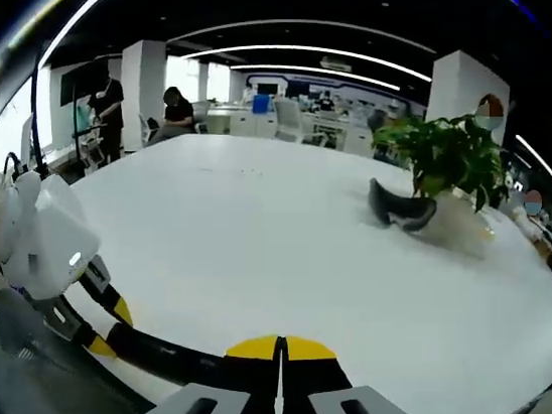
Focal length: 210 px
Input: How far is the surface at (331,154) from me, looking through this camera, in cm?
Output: 98 cm
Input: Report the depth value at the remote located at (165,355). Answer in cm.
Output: 15 cm
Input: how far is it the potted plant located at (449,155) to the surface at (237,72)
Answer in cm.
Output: 588 cm
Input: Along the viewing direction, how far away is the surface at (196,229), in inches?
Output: 15 in
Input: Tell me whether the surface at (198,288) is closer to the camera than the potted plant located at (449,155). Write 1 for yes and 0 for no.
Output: 1
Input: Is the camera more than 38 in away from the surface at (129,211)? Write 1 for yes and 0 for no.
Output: 0
